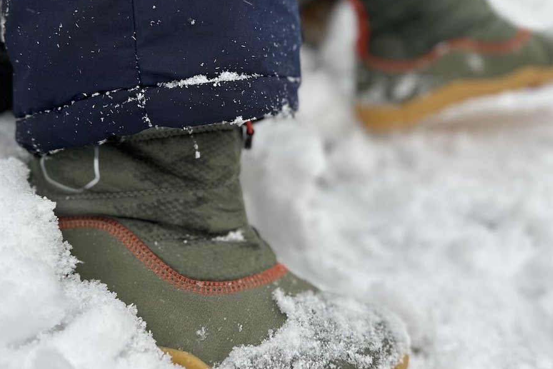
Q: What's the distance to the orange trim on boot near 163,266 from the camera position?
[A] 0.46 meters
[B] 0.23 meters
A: A
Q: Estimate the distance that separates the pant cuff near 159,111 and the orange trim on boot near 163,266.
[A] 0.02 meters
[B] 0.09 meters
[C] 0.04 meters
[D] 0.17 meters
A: B
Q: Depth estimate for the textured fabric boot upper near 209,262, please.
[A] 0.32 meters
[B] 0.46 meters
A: B
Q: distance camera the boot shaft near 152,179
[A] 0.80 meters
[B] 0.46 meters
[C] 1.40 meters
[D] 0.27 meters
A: B
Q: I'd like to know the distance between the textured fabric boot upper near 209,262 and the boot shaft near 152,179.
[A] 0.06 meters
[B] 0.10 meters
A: A
